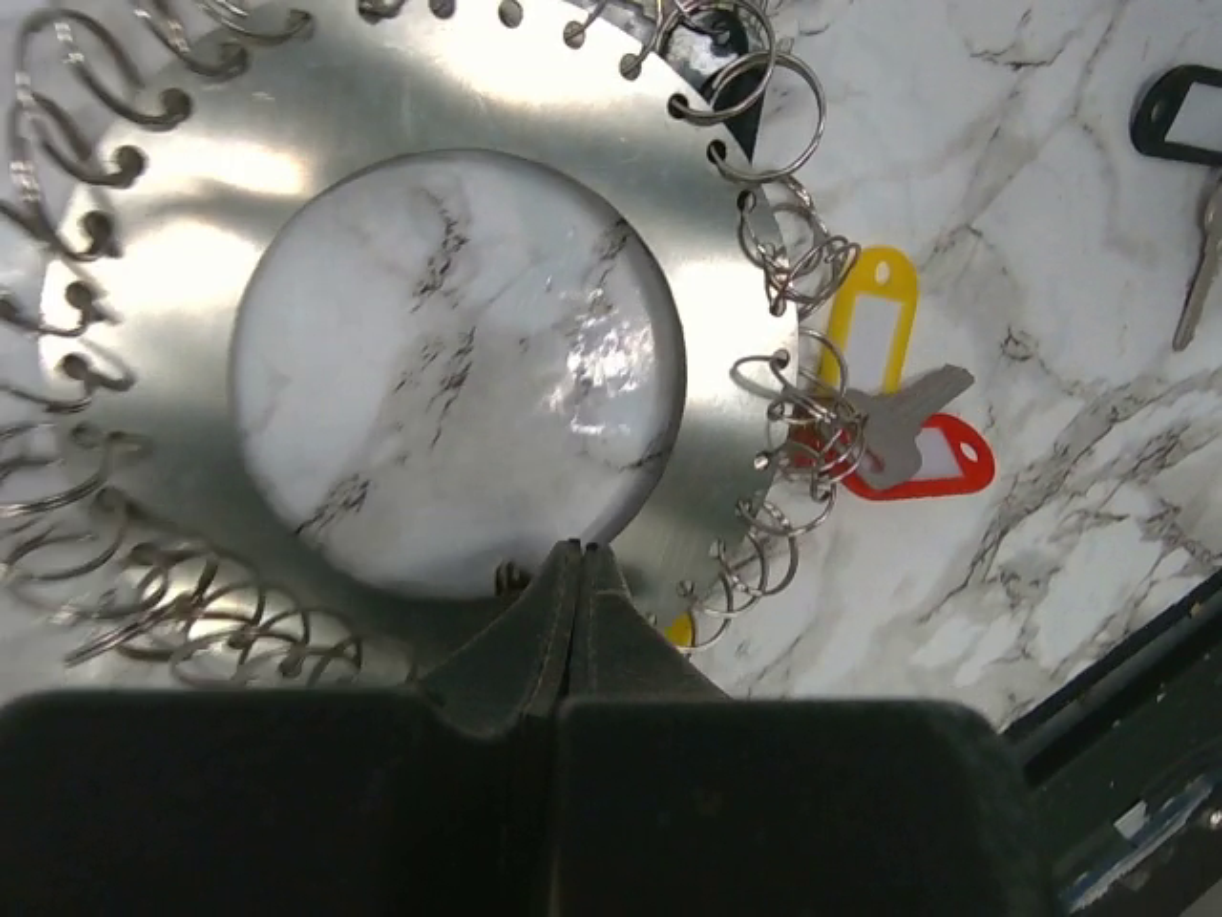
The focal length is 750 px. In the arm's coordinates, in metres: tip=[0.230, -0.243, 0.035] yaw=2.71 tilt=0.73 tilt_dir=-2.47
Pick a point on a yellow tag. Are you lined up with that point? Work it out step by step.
Yellow tag: at (884, 276)
Going straight down, the gripper lands at: (560, 538)
Offset right in the image: about 0.081 m
Offset up in the image: about 0.056 m
Image right, in the arm's axes = (cos(yaw), sin(yaw)) = (cos(2.71), sin(2.71)) = (-0.908, 0.418)
Image up, in the arm's axes = (-sin(yaw), cos(yaw)) = (-0.418, -0.908)
Move = offset right * image right + offset up * image up = 0.081 * (-0.908, 0.418) + 0.056 * (-0.418, -0.908) = (-0.097, -0.017) m
Target = tip + move = (0.230, -0.243) + (-0.097, -0.017) = (0.133, -0.260) m
Length of the move = sqrt((-0.097)^2 + (-0.017)^2) = 0.098 m
Lined up (within 0.02 m)? 0.098 >= 0.02, so no
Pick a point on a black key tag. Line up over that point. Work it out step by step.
Black key tag: at (1177, 119)
Going straight down, the gripper lands at: (560, 538)
Offset right in the image: about 0.172 m
Offset up in the image: about 0.097 m
Image right, in the arm's axes = (cos(yaw), sin(yaw)) = (cos(2.71), sin(2.71)) = (-0.908, 0.418)
Image up, in the arm's axes = (-sin(yaw), cos(yaw)) = (-0.418, -0.908)
Move = offset right * image right + offset up * image up = 0.172 * (-0.908, 0.418) + 0.097 * (-0.418, -0.908) = (-0.197, -0.016) m
Target = tip + move = (0.230, -0.243) + (-0.197, -0.016) = (0.033, -0.259) m
Length of the move = sqrt((-0.197)^2 + (-0.016)^2) = 0.198 m
Lined up to begin with (within 0.02 m)? 0.198 >= 0.02, so no
